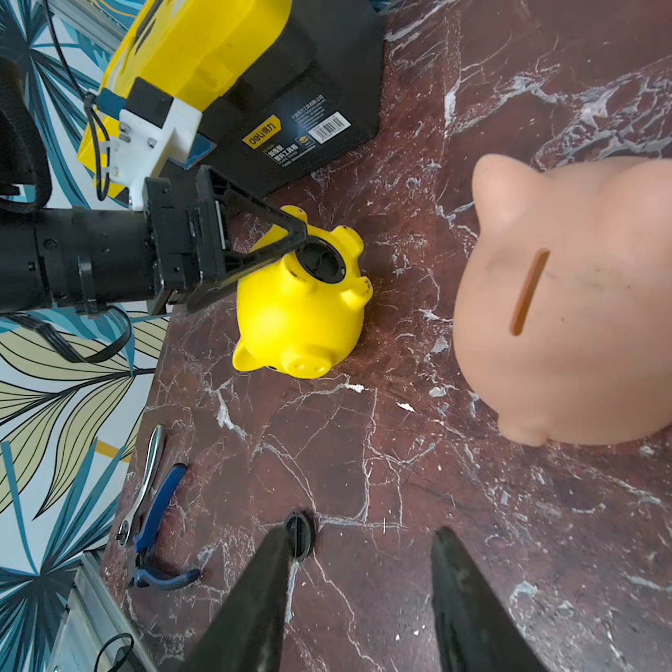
Please say whether the yellow piggy bank located at (300, 299) is too wide for gripper fingers that open to 0.04 m.
(A) No
(B) Yes
Answer: B
quick one: does the peach piggy bank located at (595, 299) move right or left to get to the yellow piggy bank located at (300, 299)?
(A) left
(B) right
Answer: A
Measured from the camera, is the yellow piggy bank located at (300, 299) closer or farther than the peach piggy bank located at (595, 299)?
(A) closer
(B) farther
Answer: B
